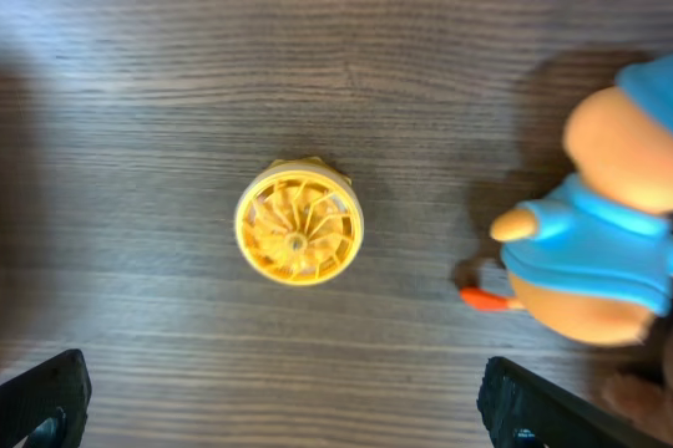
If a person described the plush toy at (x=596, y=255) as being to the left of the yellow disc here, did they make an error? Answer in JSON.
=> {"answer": "yes"}
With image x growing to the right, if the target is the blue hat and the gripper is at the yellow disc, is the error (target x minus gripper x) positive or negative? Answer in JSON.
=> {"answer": "positive"}
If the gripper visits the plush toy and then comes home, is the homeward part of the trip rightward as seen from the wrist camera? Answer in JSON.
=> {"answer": "no"}
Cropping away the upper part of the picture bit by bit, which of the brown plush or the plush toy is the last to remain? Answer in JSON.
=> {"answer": "the brown plush"}
